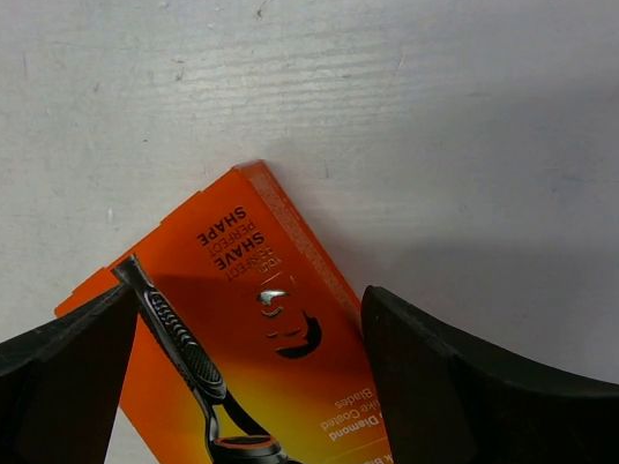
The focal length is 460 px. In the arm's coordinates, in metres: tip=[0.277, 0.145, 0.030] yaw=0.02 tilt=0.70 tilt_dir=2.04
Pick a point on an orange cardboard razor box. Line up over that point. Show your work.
Orange cardboard razor box: at (235, 259)
Where the gripper would land: (240, 288)
Error right in the image ≈ -0.002 m
Error up in the image ≈ 0.010 m
Image right, in the arm's axes = (cos(yaw), sin(yaw)) = (cos(0.02), sin(0.02)) = (1.000, 0.020)
Image up, in the arm's axes = (-sin(yaw), cos(yaw)) = (-0.020, 1.000)
Move = error right * image right + error up * image up = -0.002 * (1.000, 0.020) + 0.010 * (-0.020, 1.000) = (-0.002, 0.010) m
New position = tip + move = (0.277, 0.145) + (-0.002, 0.010) = (0.275, 0.155) m
Length of the move = sqrt((-0.002)^2 + 0.010^2) = 0.010 m
Lined up to begin with (within 0.02 m)? 0.010 < 0.02, so yes
